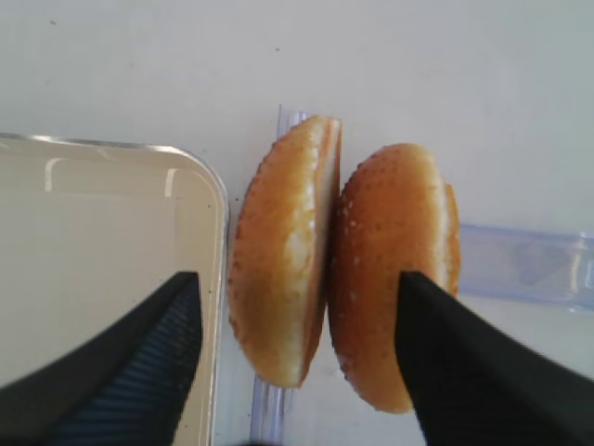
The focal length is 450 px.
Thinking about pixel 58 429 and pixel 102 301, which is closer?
pixel 58 429

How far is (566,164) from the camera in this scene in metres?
0.21

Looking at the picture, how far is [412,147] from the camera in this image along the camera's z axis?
6.15 inches

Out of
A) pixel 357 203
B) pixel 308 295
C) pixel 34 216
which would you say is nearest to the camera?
pixel 308 295

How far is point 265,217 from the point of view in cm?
12.8

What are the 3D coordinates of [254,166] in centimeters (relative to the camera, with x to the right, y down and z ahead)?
(-2.2, -2.1, 22.5)

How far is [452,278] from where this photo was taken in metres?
0.13

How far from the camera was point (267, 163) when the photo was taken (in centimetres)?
14.2

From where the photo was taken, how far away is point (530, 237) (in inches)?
8.42

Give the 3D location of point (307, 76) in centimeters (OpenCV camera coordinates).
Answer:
(0.4, -6.4, 21.9)

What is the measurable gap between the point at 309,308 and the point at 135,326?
53 millimetres

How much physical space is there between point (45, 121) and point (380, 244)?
0.19 m

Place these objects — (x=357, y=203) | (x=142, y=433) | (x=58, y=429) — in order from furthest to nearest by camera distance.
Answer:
1. (x=357, y=203)
2. (x=142, y=433)
3. (x=58, y=429)

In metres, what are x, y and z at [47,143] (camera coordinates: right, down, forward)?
(-0.126, -0.033, 0.229)

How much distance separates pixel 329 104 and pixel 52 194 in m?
0.15

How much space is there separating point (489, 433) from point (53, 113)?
24.0 cm

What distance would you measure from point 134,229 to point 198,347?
13.2cm

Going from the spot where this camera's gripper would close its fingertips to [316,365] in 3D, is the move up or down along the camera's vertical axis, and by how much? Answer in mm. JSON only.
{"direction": "down", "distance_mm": 55}

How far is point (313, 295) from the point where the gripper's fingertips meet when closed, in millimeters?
9

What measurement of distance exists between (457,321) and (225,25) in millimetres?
184

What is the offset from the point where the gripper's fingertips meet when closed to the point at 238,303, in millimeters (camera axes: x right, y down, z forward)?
(-18, 3, 11)

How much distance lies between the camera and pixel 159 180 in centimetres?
23.1

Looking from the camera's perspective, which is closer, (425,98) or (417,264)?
(417,264)

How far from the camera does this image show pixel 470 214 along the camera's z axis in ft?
0.71

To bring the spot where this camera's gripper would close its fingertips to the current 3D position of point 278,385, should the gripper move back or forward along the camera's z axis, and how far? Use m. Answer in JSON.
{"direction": "forward", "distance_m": 0.023}

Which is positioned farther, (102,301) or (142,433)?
(102,301)

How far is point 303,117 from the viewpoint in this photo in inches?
8.71
